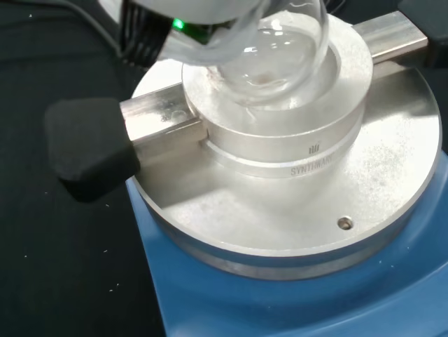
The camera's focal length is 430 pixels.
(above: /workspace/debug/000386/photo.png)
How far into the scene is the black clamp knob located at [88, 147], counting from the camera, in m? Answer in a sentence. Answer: Looking through the camera, the black clamp knob located at [88, 147] is about 0.163 meters away.
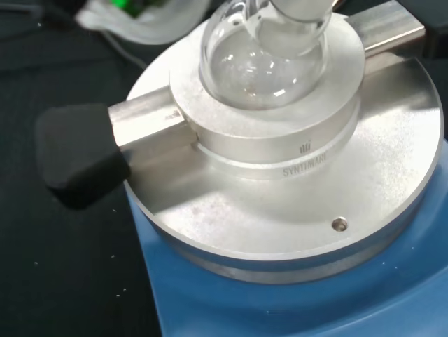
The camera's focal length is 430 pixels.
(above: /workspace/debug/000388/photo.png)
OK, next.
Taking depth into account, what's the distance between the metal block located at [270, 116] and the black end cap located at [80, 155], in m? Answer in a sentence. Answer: Measured point to point, the metal block located at [270, 116] and the black end cap located at [80, 155] are 0.073 meters apart.
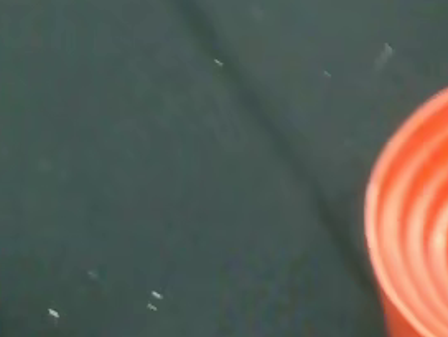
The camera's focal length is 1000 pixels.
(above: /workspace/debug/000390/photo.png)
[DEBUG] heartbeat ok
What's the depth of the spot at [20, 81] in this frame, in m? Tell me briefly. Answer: The spot at [20, 81] is at a depth of 0.374 meters.
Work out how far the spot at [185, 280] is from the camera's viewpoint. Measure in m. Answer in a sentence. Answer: From where the picture was taken, the spot at [185, 280] is about 0.300 meters away.
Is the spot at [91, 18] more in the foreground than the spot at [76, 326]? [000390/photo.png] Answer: no
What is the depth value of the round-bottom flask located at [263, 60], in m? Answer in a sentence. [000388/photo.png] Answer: Measured from the camera, the round-bottom flask located at [263, 60] is 0.160 meters away.
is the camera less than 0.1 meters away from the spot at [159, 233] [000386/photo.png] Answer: no
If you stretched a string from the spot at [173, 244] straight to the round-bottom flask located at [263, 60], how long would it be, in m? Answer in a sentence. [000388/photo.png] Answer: The spot at [173, 244] and the round-bottom flask located at [263, 60] sit about 0.084 meters from each other.
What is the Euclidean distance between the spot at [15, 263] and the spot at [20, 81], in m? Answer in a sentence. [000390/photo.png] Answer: Measured in 3D, the distance from the spot at [15, 263] to the spot at [20, 81] is 0.084 meters.
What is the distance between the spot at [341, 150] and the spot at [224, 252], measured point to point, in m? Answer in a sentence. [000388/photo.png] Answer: Going straight from the spot at [341, 150] to the spot at [224, 252] covers 0.063 meters.
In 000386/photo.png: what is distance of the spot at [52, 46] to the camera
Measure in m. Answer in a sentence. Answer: Looking through the camera, the spot at [52, 46] is about 0.387 meters away.
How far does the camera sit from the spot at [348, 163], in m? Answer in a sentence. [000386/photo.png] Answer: The image puts the spot at [348, 163] at a depth of 0.178 meters.
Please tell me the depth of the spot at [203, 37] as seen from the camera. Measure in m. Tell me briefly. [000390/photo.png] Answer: The spot at [203, 37] sits 0.369 meters from the camera.
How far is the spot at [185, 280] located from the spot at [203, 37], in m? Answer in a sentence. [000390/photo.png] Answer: The Euclidean distance from the spot at [185, 280] to the spot at [203, 37] measures 0.106 meters.
